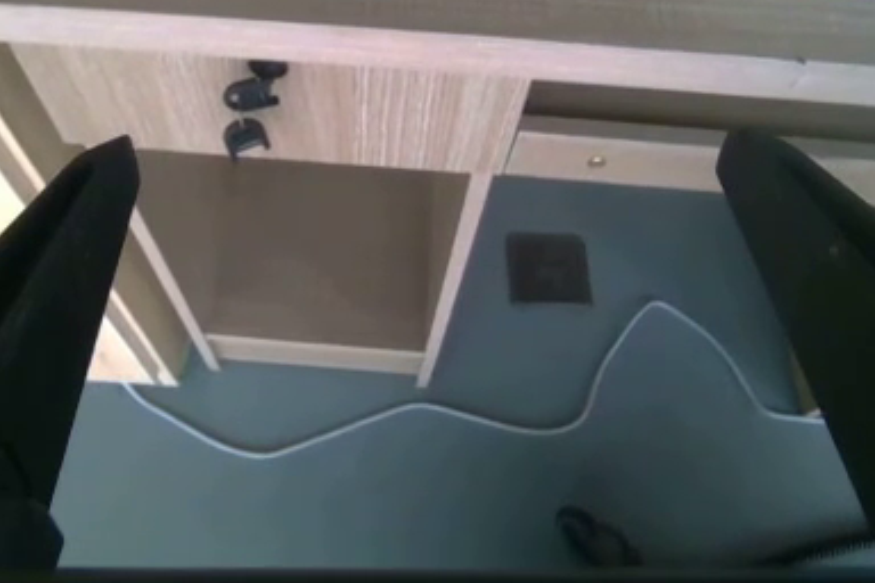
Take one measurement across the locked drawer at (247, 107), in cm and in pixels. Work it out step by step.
True size ≈ 29.0 cm
Opposite edges: (36, 92), (514, 126)
Apparent size = sqrt((514 - 36)^2 + (126 - 92)^2) = 479 px
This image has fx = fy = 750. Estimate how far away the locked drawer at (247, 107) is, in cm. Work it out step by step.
Depth = focal length * true size / apparent size = 750 * 29.0 / 479 = 45.4 cm
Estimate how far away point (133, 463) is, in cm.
95.3
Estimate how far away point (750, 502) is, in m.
0.960
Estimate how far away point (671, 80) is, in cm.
38.6
